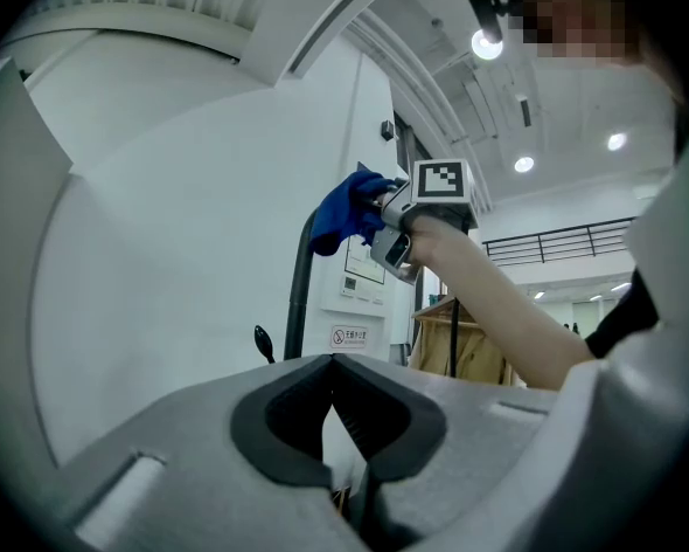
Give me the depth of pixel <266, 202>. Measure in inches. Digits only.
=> 23.6
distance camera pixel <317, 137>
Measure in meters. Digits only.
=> 0.770
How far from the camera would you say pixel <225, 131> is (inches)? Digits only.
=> 18.7
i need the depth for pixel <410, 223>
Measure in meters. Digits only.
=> 0.209
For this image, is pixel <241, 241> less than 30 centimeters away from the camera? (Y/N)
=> N
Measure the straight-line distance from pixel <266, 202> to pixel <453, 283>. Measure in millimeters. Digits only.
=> 652
